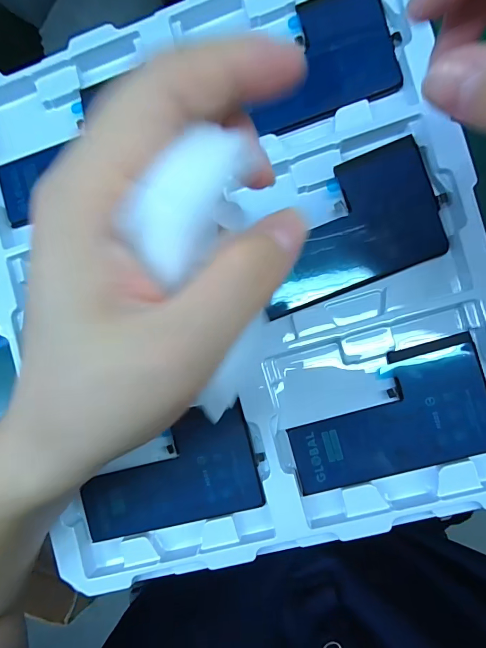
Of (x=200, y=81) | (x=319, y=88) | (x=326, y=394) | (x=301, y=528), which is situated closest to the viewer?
(x=200, y=81)

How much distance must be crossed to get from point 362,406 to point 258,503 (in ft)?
0.265

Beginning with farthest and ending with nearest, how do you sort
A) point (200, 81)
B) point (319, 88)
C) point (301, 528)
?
point (319, 88)
point (301, 528)
point (200, 81)

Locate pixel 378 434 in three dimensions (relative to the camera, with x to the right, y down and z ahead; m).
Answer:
(0.076, 0.065, 0.197)

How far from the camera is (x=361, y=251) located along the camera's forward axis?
0.708 ft

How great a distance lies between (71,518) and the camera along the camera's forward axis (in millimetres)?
207

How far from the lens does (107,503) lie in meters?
0.207

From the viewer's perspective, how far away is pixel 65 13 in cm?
38.2

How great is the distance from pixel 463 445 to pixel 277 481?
0.332ft

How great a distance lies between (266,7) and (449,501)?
29.5 cm

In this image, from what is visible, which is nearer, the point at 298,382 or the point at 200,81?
the point at 200,81

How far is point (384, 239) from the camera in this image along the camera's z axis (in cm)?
21.4

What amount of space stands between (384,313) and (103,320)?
160 mm

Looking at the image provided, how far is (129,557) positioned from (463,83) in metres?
0.258

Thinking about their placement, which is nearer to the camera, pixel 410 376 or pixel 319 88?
pixel 410 376

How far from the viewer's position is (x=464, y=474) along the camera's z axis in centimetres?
18.6

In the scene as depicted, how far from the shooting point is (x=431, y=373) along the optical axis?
199 mm

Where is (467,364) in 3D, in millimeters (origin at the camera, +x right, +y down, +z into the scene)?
(121, 25, 197)

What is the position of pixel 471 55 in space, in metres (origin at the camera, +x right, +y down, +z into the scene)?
(0.065, -0.074, 0.121)

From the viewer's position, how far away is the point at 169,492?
0.671 feet

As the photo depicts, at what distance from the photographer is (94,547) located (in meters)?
0.207
